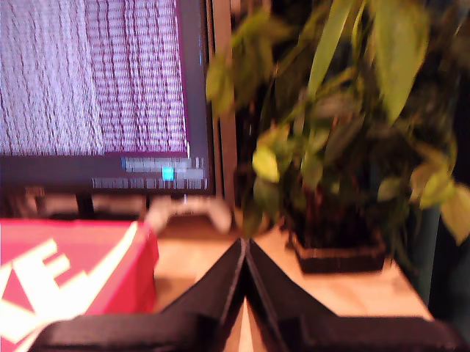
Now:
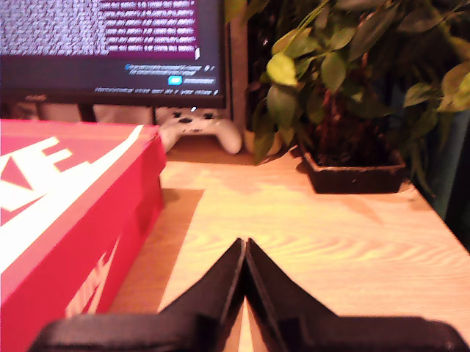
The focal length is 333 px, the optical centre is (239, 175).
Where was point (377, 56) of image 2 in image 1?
[350, 155]
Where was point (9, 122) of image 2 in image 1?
[9, 224]
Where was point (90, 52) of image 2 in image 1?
[88, 151]
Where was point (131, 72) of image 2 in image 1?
[127, 170]
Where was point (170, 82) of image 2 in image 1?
[162, 176]
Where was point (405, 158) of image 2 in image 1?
[385, 238]
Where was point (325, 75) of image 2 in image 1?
[305, 173]
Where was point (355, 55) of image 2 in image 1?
[329, 157]
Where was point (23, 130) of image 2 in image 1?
[22, 233]
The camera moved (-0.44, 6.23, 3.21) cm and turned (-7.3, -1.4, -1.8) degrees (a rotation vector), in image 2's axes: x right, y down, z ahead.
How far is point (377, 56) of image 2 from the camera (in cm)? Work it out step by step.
Match in image 1: (350, 155)
Lens distortion: small
With the camera's turn undone = (350, 155) rotated by (7.3, 1.4, 1.8) degrees = (362, 115)
Parallax in y = 115 - 56 = 59 px
Pixels from centre = 115 - 175 = -60 px
Depth = (focal length * move down - pixels from centre * move ahead) / parallax = (333 * 6.23 - (-60) * 3.21) / 59 = (2074.59 - (-192.6)) / 59 = 2267.19 / 59 = 38.4 cm
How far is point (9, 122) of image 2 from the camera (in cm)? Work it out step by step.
Match in image 1: (9, 224)
Lens distortion: small
With the camera's turn undone = (9, 224) rotated by (7.3, 1.4, 1.8) degrees = (22, 174)
Parallax in y = 174 - 122 = 52 px
Pixels from centre = 174 - 175 = -1 px
Depth = (focal length * move down - pixels from centre * move ahead) / parallax = (333 * 6.23 - (-1) * 3.21) / 52 = (2074.59 - (-3.21)) / 52 = 2077.8 / 52 = 40.0 cm
